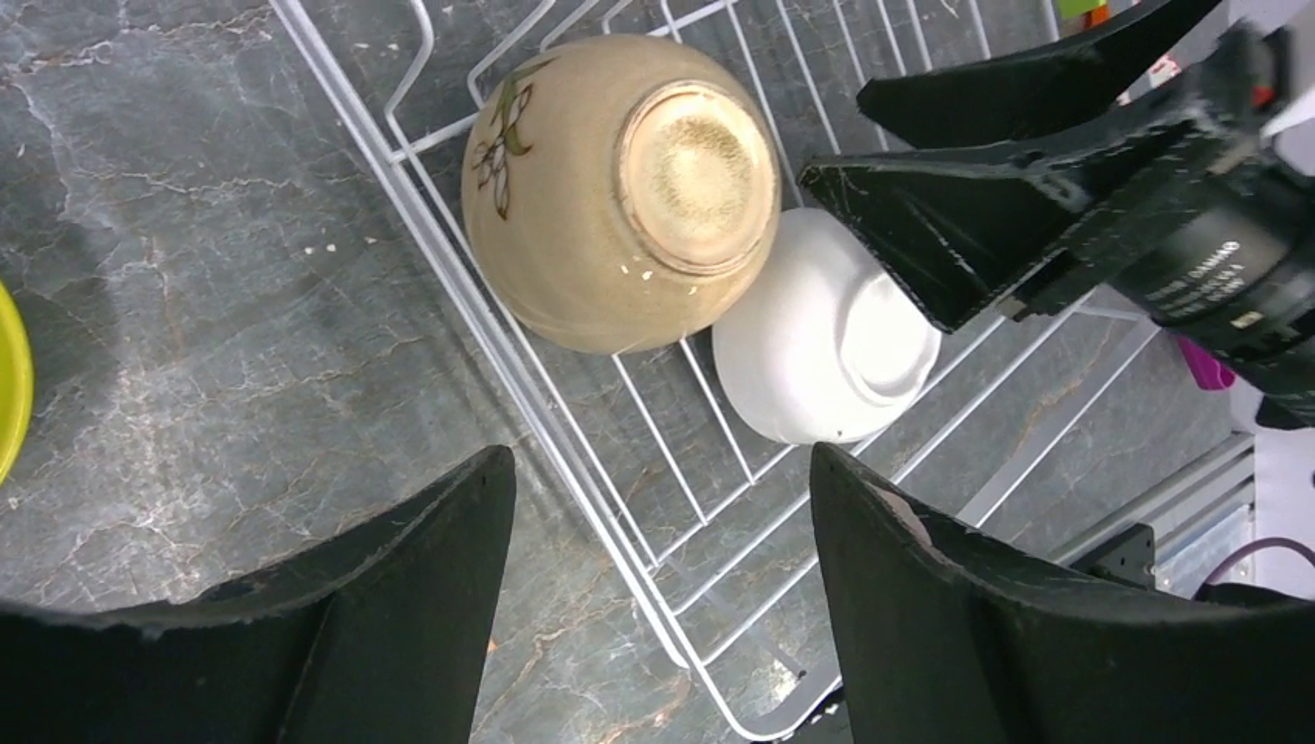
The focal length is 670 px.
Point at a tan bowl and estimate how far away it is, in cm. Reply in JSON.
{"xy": [617, 169], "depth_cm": 19.4}
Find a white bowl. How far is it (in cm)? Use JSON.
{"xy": [824, 340], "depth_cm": 26.3}
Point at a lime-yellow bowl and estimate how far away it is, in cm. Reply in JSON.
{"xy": [16, 352], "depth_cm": 16.2}
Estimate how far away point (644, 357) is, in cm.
30.8
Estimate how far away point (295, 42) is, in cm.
22.7
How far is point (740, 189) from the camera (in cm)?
21.8
